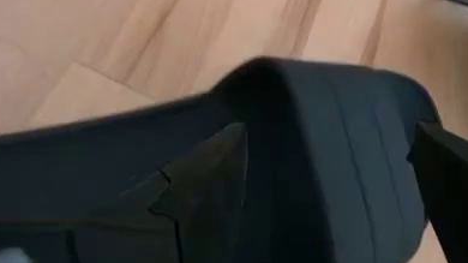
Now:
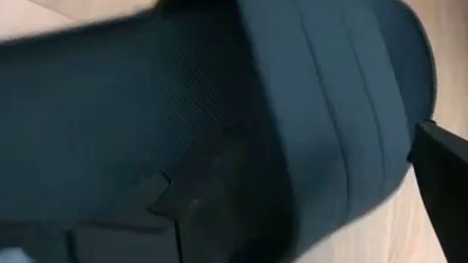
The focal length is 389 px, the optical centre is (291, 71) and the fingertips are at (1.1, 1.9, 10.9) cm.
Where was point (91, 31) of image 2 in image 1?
[161, 111]
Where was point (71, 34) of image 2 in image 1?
[144, 115]
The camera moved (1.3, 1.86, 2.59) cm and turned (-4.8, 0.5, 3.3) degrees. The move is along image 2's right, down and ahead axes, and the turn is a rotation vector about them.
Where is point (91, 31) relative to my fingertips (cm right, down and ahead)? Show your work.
Match in image 1: (161, 111)
Lens distortion: small
With the camera's turn undone = (161, 111) rotated by (4.8, -0.5, -3.3) degrees = (160, 86)
Parallax in x = 160 − 91 = 69 px
Pixels from centre = 160 − 291 = -131 px
Depth = (focal length × move right − pixels from centre × move ahead) ÷ parallax = (389 × 1.3 − (-131) × 2.59) ÷ 69 = (505.7 − (-339.29)) ÷ 69 = 844.99 ÷ 69 = 12.2 cm
Right of the camera = (x − centre x) × depth ÷ focal length = (91 − 291) × 12.2 ÷ 389 = -6.3 cm
Down from the camera = (y − centre y) × depth ÷ focal length = (31 − 71) × 12.2 ÷ 389 = -1.3 cm
Offset = (right, down, depth) − fingertips = (-6.3, -1.3, 12.2) − (1.1, 1.9, 10.9) = (-7.4, -3.2, 1.3) cm
Between the fingers? no
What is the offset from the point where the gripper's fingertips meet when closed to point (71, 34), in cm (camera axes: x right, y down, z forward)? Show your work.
Match in image 1: (144, 115)
Lens distortion: small
With the camera's turn undone = (144, 115) rotated by (4.8, -0.5, -3.3) degrees = (143, 91)
Parallax in x = 143 − 71 = 72 px
Pixels from centre = 143 − 291 = -148 px
Depth = (focal length × move right − pixels from centre × move ahead) ÷ parallax = (389 × 1.3 − (-148) × 2.59) ÷ 72 = (505.7 − (-383.32)) ÷ 72 = 889.02 ÷ 72 = 12.3 cm
Right of the camera = (x − centre x) × depth ÷ focal length = (71 − 291) × 12.3 ÷ 389 = -7.0 cm
Down from the camera = (y − centre y) × depth ÷ focal length = (34 − 71) × 12.3 ÷ 389 = -1.2 cm
Offset = (right, down, depth) − fingertips = (-7.0, -1.2, 12.3) − (1.1, 1.9, 10.9) = (-8.1, -3.1, 1.4) cm
Between the fingers? no
